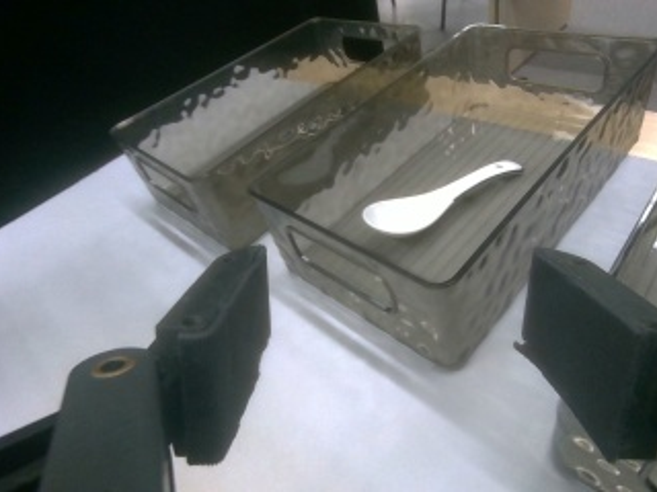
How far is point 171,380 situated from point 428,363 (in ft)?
0.67

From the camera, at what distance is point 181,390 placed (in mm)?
68

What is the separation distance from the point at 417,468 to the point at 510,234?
0.404 feet

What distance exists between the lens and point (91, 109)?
0.73m

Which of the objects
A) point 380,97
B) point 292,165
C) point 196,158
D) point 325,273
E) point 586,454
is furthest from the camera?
point 196,158

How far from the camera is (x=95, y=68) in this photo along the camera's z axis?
705 millimetres

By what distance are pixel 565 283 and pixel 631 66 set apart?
1.044 feet

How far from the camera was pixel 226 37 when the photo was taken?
2.555 feet

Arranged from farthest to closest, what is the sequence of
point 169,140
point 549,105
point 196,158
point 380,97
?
point 196,158
point 169,140
point 549,105
point 380,97

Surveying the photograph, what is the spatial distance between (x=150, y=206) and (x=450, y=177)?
0.933 ft

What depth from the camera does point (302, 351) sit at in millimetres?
280

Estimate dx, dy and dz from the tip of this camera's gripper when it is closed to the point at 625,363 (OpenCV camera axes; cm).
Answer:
(3.0, 1.2, -4.6)

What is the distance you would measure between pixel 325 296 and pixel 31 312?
25.1cm

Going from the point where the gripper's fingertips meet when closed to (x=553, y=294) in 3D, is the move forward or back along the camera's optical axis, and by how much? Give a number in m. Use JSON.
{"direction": "back", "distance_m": 0.027}

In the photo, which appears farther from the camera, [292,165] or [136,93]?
[136,93]

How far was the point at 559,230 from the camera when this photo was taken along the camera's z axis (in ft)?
0.90

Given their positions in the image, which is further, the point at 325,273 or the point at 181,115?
the point at 181,115

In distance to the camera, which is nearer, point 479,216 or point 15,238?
point 479,216

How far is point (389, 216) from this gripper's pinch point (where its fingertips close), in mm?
205

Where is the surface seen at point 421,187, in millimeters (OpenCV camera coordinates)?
(76, -47, 357)

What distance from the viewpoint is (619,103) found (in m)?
0.26

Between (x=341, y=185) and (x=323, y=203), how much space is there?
21 mm

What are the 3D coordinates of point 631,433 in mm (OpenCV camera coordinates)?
(48, 30, 67)

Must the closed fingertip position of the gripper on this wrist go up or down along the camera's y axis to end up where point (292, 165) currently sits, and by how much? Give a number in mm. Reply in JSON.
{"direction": "up", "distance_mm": 61}

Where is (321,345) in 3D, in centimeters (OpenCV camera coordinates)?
(-0.4, 6.2, 28.0)

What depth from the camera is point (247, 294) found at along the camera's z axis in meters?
0.08

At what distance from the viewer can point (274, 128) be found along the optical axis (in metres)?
0.34
